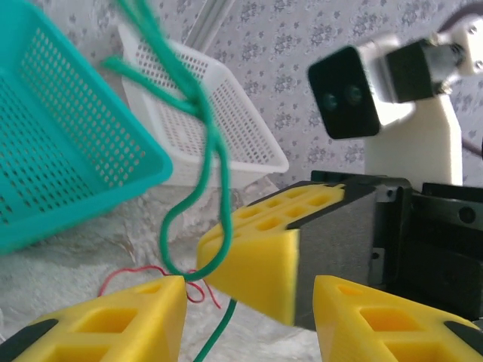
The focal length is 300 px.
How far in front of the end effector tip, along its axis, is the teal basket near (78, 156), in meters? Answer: 0.316 m
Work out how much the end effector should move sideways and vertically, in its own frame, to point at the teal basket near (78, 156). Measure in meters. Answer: Left: 0.239 m / down: 0.074 m
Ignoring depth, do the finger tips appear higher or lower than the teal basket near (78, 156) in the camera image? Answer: Lower
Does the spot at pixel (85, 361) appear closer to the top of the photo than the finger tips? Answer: No
